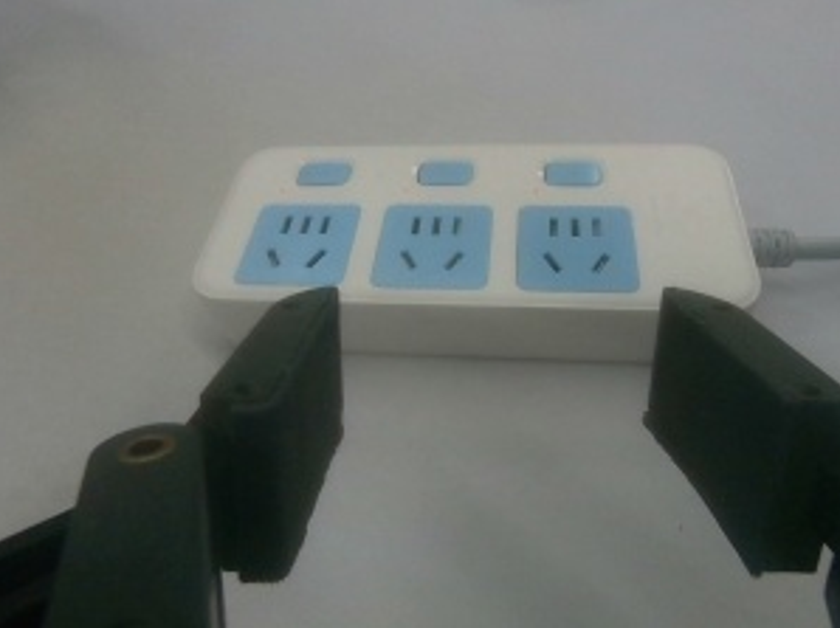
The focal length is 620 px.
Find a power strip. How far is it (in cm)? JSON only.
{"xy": [497, 249], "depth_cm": 18.3}
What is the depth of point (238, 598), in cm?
15.5
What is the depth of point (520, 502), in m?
0.166
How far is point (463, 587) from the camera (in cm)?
15.4
